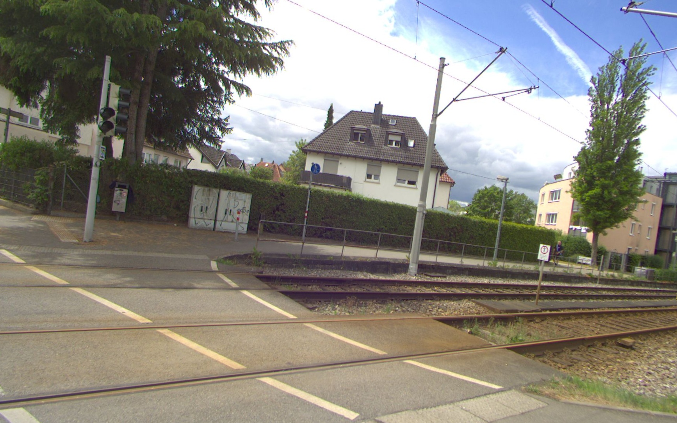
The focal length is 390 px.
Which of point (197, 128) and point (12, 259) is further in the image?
point (197, 128)

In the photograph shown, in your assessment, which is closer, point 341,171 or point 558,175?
point 341,171

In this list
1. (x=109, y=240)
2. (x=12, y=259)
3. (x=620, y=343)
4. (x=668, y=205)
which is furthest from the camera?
(x=668, y=205)

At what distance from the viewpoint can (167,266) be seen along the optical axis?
7.89 metres

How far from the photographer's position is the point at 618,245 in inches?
1572

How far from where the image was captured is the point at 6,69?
12400 mm

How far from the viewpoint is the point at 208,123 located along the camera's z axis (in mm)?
14330

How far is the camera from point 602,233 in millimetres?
37551

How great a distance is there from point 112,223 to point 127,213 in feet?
2.18

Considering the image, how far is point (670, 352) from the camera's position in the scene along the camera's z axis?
24.9 feet

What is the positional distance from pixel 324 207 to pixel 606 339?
34.4 ft

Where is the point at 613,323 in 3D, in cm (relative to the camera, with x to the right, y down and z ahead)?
(749, 292, 1023)

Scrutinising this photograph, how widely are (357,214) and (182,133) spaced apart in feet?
24.9

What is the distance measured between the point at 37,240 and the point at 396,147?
27873 mm

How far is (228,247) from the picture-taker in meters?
11.0

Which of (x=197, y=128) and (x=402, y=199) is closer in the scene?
(x=197, y=128)

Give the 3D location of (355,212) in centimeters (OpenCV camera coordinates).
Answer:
(74, 3, 1663)

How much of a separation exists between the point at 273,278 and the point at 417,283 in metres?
4.69

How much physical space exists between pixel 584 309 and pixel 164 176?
13.9 metres

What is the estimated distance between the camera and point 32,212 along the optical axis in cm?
1110

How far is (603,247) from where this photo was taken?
35.7 meters

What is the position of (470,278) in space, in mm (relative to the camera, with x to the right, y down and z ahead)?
(5344, 2593, 15361)

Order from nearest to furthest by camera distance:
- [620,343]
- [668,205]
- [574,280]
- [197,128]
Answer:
[620,343] → [197,128] → [574,280] → [668,205]
